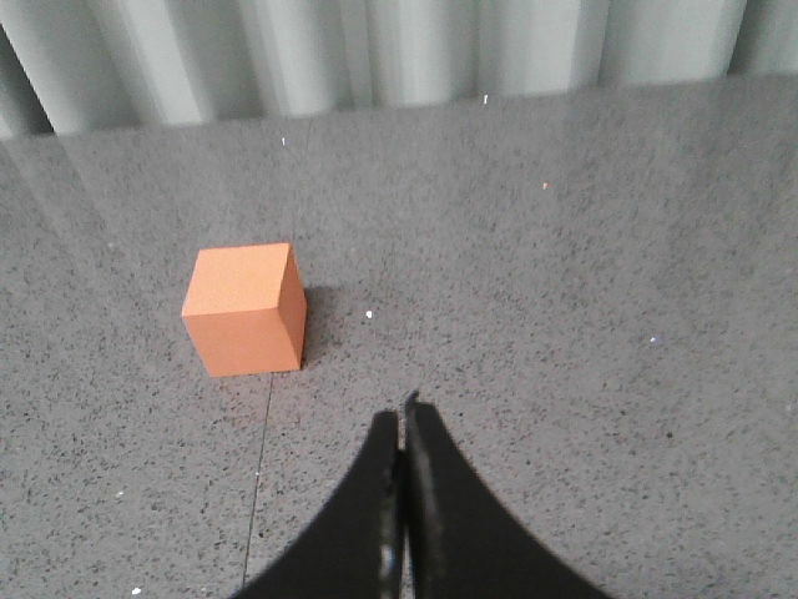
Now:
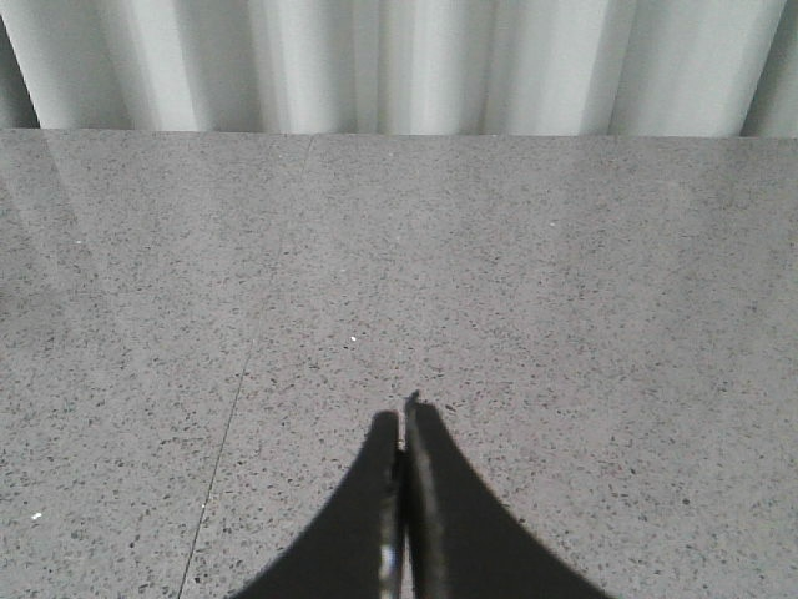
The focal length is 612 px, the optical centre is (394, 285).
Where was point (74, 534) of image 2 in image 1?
[153, 507]
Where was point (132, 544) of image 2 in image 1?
[203, 511]
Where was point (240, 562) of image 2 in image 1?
[294, 517]
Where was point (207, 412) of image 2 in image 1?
[249, 392]
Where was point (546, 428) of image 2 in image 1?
[546, 381]
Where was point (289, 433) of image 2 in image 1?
[322, 405]
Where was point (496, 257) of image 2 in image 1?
[494, 223]
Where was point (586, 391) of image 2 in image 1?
[580, 344]
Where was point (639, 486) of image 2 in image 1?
[628, 425]
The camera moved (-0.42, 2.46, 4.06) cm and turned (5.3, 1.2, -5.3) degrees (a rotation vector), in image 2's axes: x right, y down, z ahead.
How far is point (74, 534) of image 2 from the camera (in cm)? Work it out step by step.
In image 1: (153, 507)
Lens distortion: small
With the camera's turn undone = (153, 507) rotated by (-5.3, -1.2, 5.3) degrees = (105, 550)
Shift in x = 105 - 74 = 31 px
Pixels from centre = 105 - 394 = -289 px
Depth = (focal length * move right - pixels from centre * move ahead) / shift = (612 * (-0.42) - (-289) * 4.06) / 31 = (-257.04 - (-1173.34)) / 31 = 916.3 / 31 = 29.6 cm
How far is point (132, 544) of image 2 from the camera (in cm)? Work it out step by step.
In image 1: (203, 511)
Lens distortion: small
With the camera's turn undone = (203, 511) rotated by (-5.3, -1.2, 5.3) degrees = (157, 559)
Shift in x = 157 - 132 = 25 px
Pixels from centre = 157 - 394 = -237 px
Depth = (focal length * move right - pixels from centre * move ahead) / shift = (612 * (-0.42) - (-237) * 4.06) / 25 = (-257.04 - (-962.22)) / 25 = 705.18 / 25 = 28.2 cm
